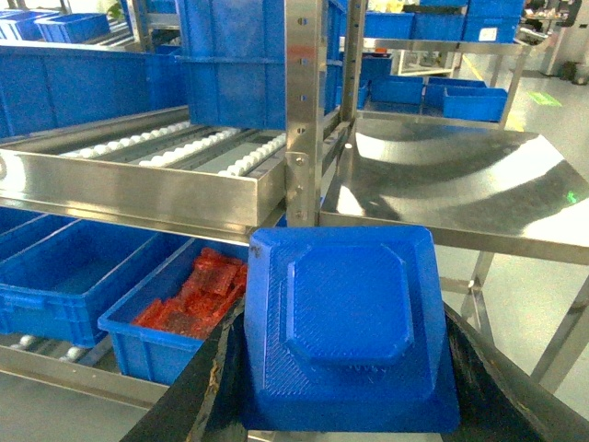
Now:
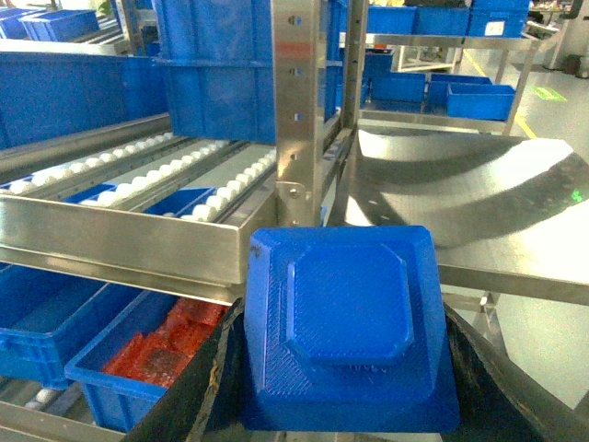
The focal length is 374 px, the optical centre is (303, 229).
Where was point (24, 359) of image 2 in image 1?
[58, 319]
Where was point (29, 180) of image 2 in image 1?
[78, 152]
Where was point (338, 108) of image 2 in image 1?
[337, 104]
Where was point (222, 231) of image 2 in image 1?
[242, 182]
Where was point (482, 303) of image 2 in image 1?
[470, 286]
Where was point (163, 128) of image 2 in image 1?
[182, 118]
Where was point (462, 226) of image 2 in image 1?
[442, 198]
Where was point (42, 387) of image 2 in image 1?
[72, 345]
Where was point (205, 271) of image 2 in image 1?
[226, 216]
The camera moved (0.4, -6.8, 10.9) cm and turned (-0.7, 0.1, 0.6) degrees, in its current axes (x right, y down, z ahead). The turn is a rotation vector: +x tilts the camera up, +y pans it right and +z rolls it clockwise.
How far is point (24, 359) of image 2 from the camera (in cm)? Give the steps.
Same point in image 1: (58, 319)
Lens distortion: small
Corrected for the turn = (58, 319) rotated by (0.7, -0.1, -0.6) degrees = (59, 317)
Parallax in y = 317 − 359 = -42 px
Pixels from centre = 317 − 229 = 88 px
Depth = (focal length × move down − pixels from centre × move ahead) ÷ parallax = (374 × (-6.8) − 88 × 10.9) ÷ (-42) = (-2543.2 − 959.2) ÷ (-42) = -3502.4 ÷ (-42) = 83.4 cm
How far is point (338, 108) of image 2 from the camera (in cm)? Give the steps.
Same point in image 1: (337, 104)
Lens distortion: small
Corrected for the turn = (337, 104) rotated by (0.7, -0.1, -0.6) degrees = (335, 99)
Parallax in y = 99 − 108 = -9 px, too small to triangulate
Depth by eye ≈ 109.1 cm
